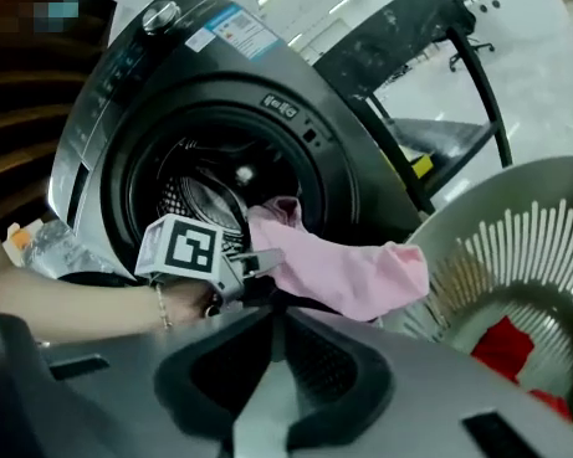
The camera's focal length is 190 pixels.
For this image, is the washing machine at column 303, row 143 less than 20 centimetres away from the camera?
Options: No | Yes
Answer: No
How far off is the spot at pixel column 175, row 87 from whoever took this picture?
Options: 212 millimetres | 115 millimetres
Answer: 212 millimetres
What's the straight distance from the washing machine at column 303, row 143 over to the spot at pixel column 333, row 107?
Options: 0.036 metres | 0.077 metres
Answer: 0.077 metres
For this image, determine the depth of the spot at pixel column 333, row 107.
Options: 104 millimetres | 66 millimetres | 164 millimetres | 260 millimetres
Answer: 260 millimetres
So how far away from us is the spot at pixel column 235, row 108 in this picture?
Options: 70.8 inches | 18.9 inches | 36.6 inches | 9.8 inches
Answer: 9.8 inches
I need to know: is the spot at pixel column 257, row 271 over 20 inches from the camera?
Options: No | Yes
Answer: No
